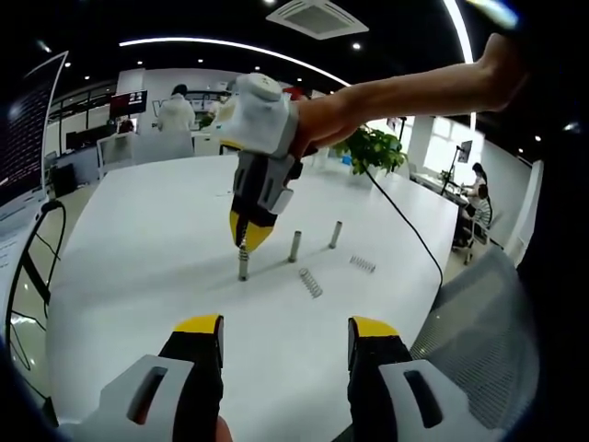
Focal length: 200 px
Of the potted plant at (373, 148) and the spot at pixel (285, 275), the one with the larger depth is the potted plant at (373, 148).
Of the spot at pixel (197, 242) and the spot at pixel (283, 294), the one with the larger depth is the spot at pixel (197, 242).
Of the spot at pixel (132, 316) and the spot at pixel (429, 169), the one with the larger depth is the spot at pixel (429, 169).
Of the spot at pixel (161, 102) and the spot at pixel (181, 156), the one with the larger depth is the spot at pixel (161, 102).
